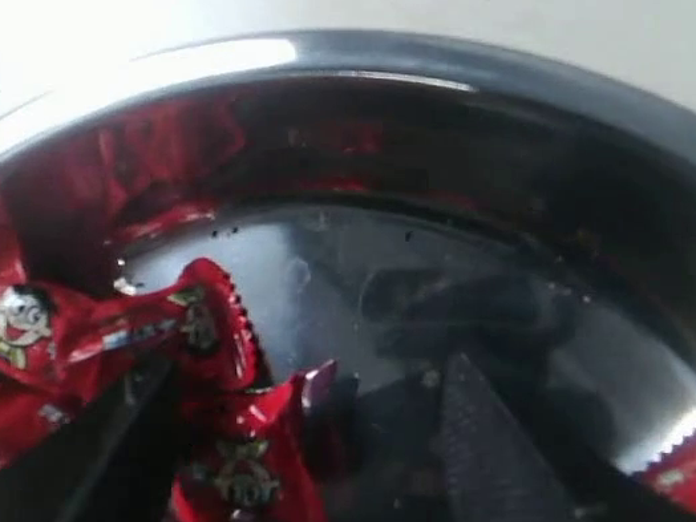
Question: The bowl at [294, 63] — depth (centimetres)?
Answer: ~10.5 cm

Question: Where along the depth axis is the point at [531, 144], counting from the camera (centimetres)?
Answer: ~10.7 cm

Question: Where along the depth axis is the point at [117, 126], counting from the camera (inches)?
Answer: ~4.6 in

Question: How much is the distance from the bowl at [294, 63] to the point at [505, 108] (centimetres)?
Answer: ~3.4 cm

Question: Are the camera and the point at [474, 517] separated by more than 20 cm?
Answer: Nope

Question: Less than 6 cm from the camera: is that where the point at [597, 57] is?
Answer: Nope

